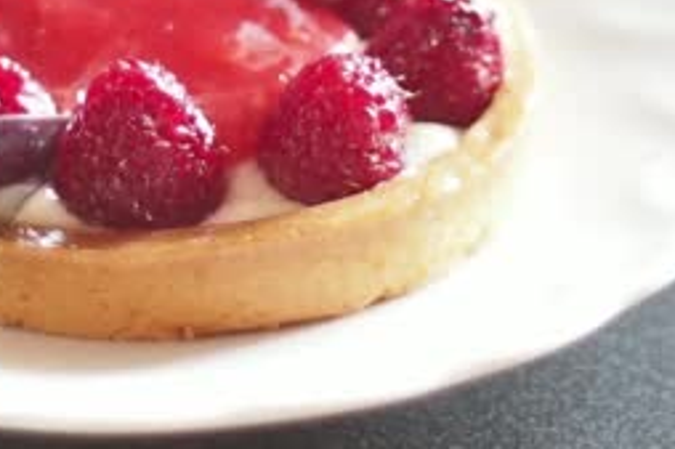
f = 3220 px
Question: width of the raspberry at pixel 139,152? Report lengths in m. Roughly is fine. Use a full sentence.
Answer: From the image, the width of the raspberry at pixel 139,152 is estimated at 0.02 metres.

Question: How far does the camera sit from the raspberry tart at pixel 208,110? Report lengths in m. Roughly is fine. Use a full sentence.
Answer: The range from the camera to the raspberry tart at pixel 208,110 is 0.45 metres.

Question: the depth at the white ceramic plate at pixel 500,312? Report lengths in m. Roughly is fine. Use a full sentence.
Answer: As far as I can tell, the white ceramic plate at pixel 500,312 is 0.44 metres from the camera.

